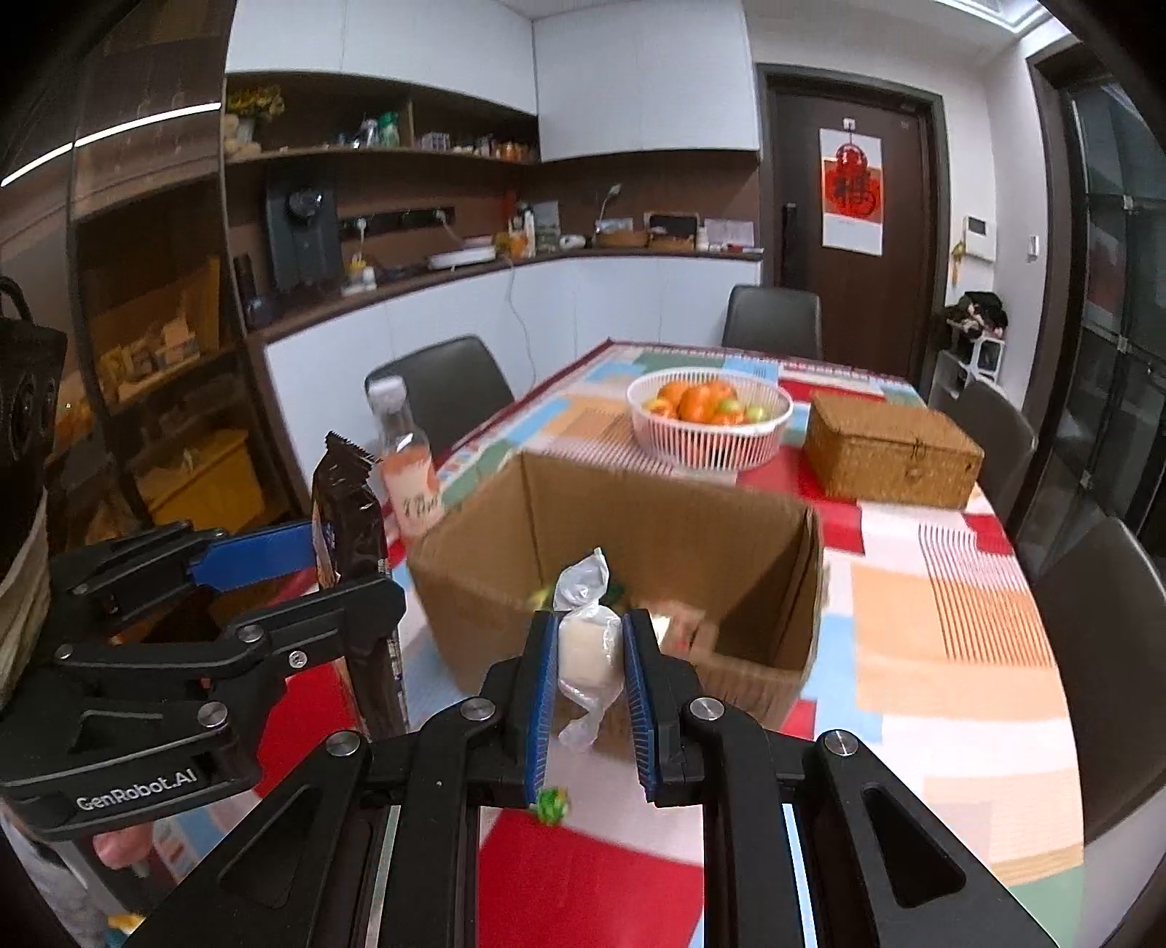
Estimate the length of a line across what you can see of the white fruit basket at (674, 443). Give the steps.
True size ≈ 21.7 cm
Opposite edges: (629, 408), (783, 429)
Apparent size = √((783 - 629)² + (429 - 408)²) = 155 px
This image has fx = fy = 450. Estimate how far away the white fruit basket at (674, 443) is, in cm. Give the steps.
Distance from the camera = focal length · true size / apparent size = 450 · 21.7 / 155 = 63.0 cm
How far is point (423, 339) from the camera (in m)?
1.22
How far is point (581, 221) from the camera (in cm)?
205.1
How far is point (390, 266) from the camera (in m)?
1.47
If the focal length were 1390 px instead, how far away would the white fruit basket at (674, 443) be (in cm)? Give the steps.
Distance from the camera = focal length · true size / apparent size = 1390 · 21.7 / 155 = 194.6 cm
